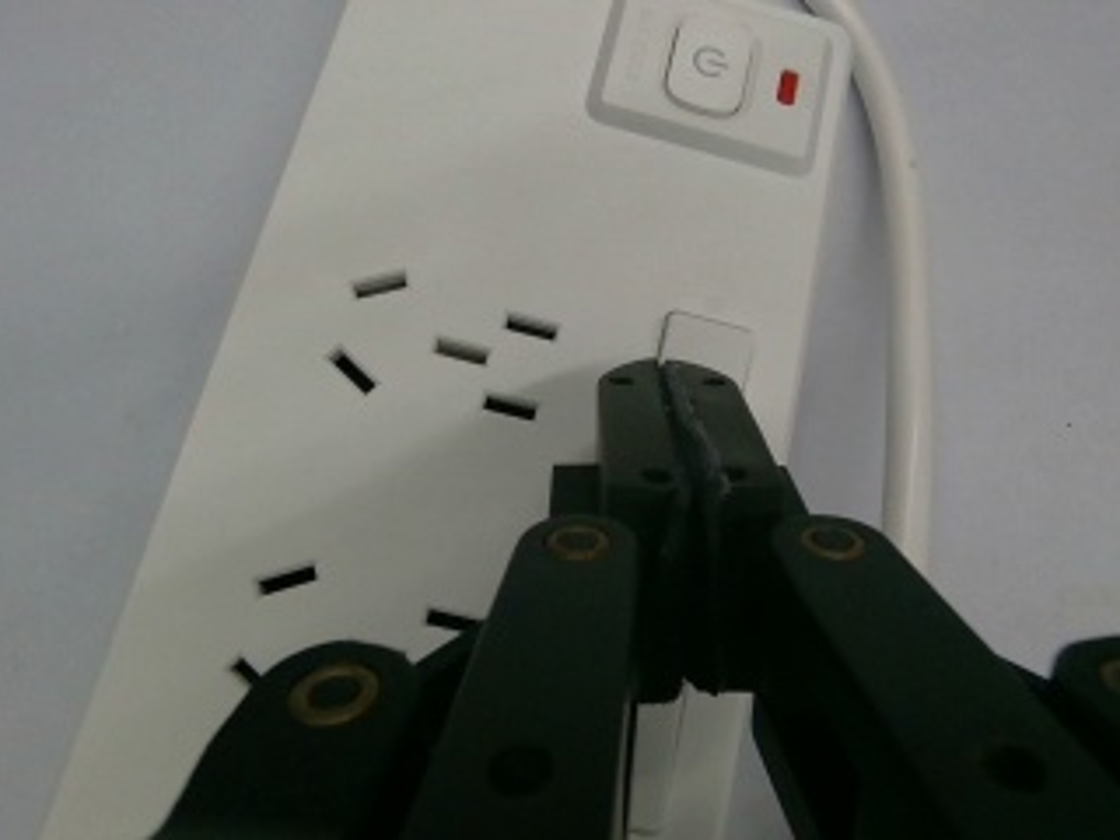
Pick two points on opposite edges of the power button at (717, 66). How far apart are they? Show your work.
Actual size ≈ 1.3 cm
Endpoints: (670, 57), (745, 72)
Size in pixels = √((745 − 670)² + (72 − 57)²) = 76 px
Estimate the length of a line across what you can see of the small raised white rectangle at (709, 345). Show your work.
Actual size ≈ 1.4 cm
Endpoints: (664, 331), (751, 358)
Size in pixels = √((751 − 664)² + (358 − 331)²) = 91 px
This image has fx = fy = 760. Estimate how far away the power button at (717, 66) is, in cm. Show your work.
Depth = focal length × actual size / size in pixels = 760 × 1.3 / 76 = 13.0 cm
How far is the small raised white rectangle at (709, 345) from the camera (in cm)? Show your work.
Depth = focal length × actual size / size in pixels = 760 × 1.4 / 91 = 11.7 cm
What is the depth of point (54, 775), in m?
0.115
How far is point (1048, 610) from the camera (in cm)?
13.9
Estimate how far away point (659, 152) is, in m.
0.123
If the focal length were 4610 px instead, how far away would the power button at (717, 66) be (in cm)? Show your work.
Depth = focal length × actual size / size in pixels = 4610 × 1.3 / 76 = 78.9 cm
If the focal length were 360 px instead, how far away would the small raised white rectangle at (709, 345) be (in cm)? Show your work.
Depth = focal length × actual size / size in pixels = 360 × 1.4 / 91 = 5.5 cm
